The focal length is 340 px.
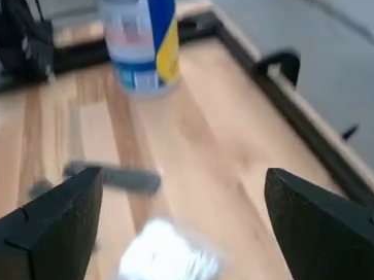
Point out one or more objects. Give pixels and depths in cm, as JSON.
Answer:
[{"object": "large white-lidded jar", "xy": [133, 14], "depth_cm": 41.1}]

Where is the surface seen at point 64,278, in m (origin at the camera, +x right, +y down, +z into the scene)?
(-0.028, 0.031, 0.074)

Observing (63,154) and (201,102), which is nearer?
(63,154)

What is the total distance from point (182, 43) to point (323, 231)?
565 millimetres

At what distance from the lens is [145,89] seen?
1.633ft

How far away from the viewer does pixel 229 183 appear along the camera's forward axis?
1.288ft

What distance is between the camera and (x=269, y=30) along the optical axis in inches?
87.93

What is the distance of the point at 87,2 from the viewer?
8.860ft

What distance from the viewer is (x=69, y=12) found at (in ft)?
8.457

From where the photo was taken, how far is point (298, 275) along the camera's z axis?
0.092m

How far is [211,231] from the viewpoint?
35.1 centimetres

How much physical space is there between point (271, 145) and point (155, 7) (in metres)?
0.228

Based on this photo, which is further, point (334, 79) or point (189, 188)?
point (334, 79)

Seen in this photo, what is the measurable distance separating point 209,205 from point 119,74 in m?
0.243

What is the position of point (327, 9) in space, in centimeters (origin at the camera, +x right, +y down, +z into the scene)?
(97.3, -90.6, 237.6)

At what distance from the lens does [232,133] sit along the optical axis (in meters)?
0.448

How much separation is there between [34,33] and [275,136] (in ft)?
1.379

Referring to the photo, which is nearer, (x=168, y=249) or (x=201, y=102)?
(x=168, y=249)
